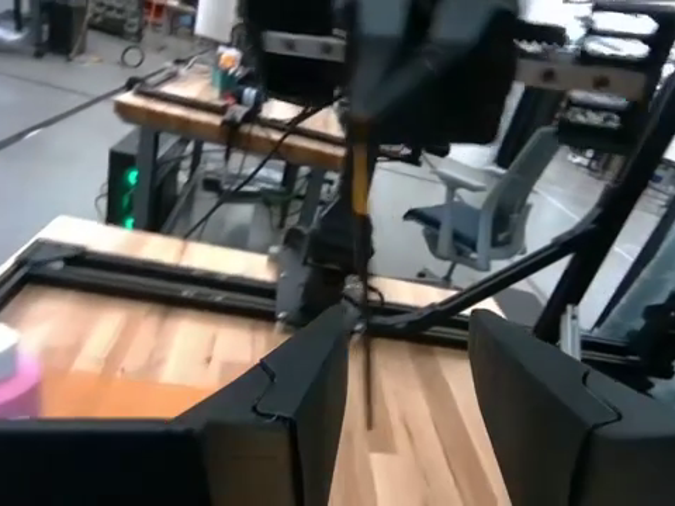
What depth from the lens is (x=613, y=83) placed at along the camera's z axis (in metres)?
0.173

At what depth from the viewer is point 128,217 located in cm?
194.0

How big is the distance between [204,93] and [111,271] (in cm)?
132.1

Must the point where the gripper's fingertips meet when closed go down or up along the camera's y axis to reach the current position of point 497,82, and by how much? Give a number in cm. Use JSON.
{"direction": "up", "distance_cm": 8.8}

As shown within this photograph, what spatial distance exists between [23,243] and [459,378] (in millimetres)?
2119

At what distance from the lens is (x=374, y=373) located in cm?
58.9

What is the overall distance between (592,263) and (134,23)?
629.2 centimetres

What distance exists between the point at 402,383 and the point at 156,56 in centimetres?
615.4

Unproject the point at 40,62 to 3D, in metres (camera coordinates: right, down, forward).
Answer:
(-2.920, -1.879, 4.684)

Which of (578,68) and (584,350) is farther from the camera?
(584,350)

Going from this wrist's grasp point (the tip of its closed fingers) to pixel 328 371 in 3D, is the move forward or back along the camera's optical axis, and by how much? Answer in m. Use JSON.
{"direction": "back", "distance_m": 0.030}

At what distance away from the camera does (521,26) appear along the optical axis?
17.4cm

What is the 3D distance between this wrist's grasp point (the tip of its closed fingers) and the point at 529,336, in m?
0.030

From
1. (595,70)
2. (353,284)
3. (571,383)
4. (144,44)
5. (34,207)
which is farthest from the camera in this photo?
(144,44)

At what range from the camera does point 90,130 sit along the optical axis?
11.406 ft

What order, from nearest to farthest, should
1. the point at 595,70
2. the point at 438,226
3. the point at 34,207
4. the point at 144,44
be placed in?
the point at 595,70 < the point at 438,226 < the point at 34,207 < the point at 144,44

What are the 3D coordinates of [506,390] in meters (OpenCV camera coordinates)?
(0.031, 0.025, 0.081)

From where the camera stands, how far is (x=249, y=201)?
2.656m

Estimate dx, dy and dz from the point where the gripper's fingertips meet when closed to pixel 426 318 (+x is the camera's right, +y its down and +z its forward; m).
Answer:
(0.113, 0.075, 0.550)

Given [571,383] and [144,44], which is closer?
[571,383]

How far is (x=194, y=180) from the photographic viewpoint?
2.464 m

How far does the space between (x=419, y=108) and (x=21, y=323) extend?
52.5 centimetres

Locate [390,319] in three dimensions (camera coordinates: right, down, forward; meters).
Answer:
(0.078, 0.097, 0.660)

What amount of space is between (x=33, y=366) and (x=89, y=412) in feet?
0.497

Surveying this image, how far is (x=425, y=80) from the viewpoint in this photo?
0.158 m

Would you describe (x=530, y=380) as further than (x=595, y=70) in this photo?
No

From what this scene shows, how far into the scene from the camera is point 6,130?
3.063 meters
